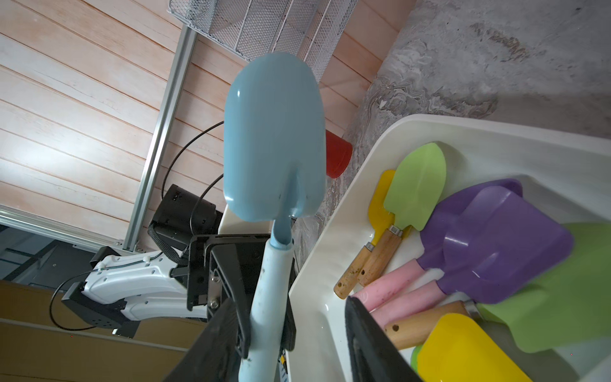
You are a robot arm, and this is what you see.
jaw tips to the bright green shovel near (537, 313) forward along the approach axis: 3.5 centimeters
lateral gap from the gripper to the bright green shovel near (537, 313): Right by 16.9 centimeters
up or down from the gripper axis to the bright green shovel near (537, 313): Down
